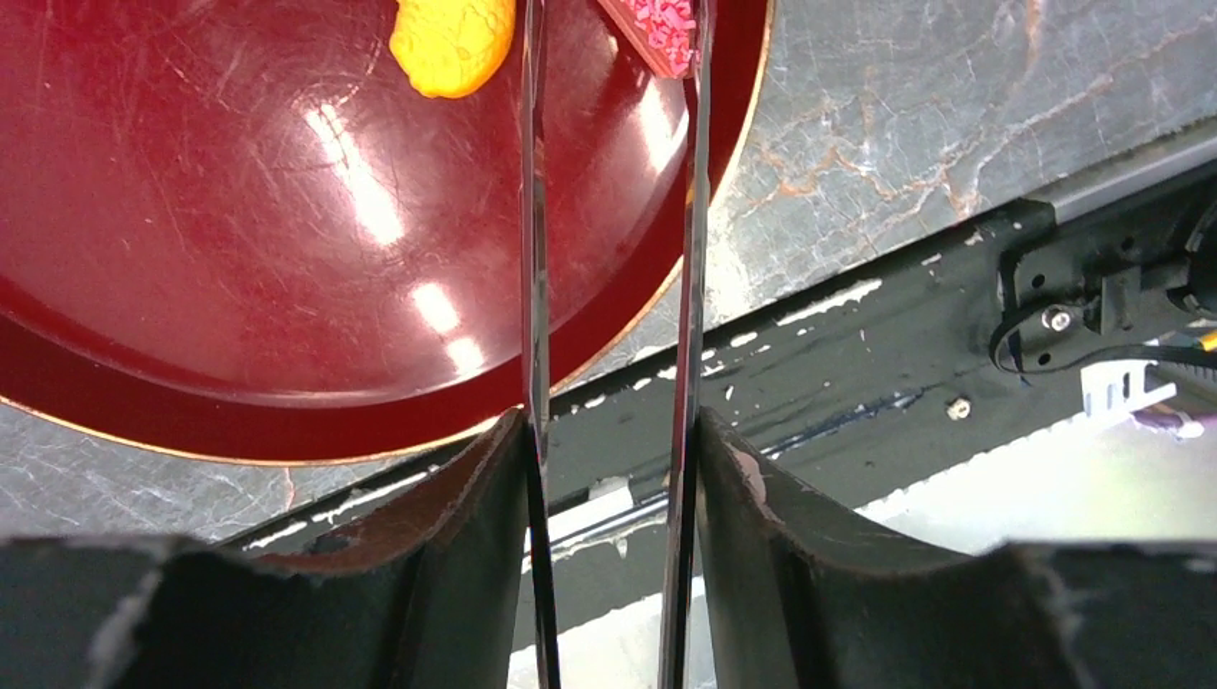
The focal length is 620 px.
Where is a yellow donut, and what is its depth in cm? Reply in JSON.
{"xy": [449, 42], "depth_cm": 17.9}
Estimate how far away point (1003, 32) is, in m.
0.223
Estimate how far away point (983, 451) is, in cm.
30.1
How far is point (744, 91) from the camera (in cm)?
19.4
